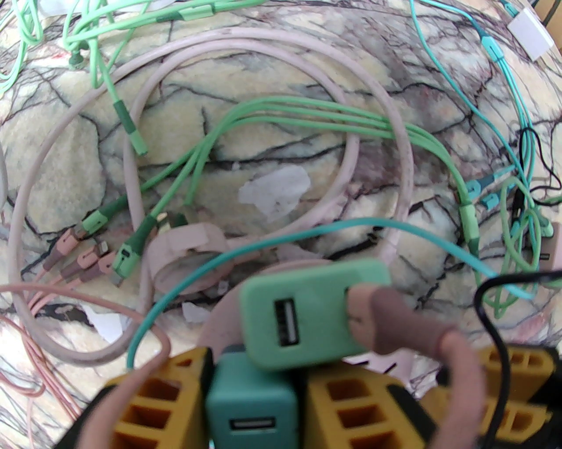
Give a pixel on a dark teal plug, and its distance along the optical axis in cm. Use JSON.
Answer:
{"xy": [252, 408], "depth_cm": 6.2}

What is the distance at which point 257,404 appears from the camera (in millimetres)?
62

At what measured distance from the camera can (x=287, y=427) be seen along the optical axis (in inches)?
2.39

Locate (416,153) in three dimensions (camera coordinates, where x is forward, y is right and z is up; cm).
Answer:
(14.9, 9.4, 3.6)

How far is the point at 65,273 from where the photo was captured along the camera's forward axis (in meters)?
0.139

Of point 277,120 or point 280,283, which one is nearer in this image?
point 280,283

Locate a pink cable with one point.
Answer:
(395, 326)

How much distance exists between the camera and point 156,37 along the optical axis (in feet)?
0.519

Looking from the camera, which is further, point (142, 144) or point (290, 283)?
point (142, 144)

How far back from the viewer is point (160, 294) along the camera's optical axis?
0.142m

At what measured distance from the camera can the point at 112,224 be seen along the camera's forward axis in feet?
0.478

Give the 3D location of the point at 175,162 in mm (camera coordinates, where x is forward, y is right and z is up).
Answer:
(147, -42, 28)

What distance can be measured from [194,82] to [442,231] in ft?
0.550

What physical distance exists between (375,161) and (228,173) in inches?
3.11

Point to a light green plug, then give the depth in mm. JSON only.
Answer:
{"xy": [307, 307], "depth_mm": 68}

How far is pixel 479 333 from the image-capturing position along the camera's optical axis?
137 mm

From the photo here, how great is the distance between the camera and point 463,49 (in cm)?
15.9

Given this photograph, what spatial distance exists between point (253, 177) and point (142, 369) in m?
0.105

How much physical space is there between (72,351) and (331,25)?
25.8 cm
